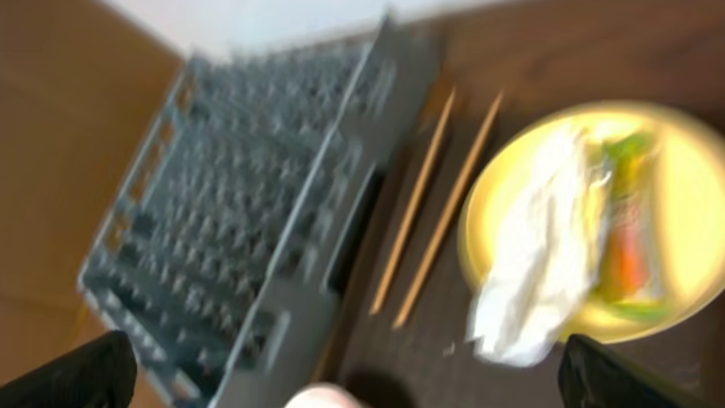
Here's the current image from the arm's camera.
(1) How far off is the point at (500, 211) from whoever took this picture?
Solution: 392mm from the camera.
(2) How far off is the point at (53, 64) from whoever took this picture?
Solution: 797mm from the camera.
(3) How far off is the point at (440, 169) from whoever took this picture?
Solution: 455mm from the camera.
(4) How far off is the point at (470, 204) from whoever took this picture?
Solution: 396mm from the camera.
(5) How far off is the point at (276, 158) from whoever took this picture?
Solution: 623mm from the camera.
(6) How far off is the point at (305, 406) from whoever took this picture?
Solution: 391mm from the camera.
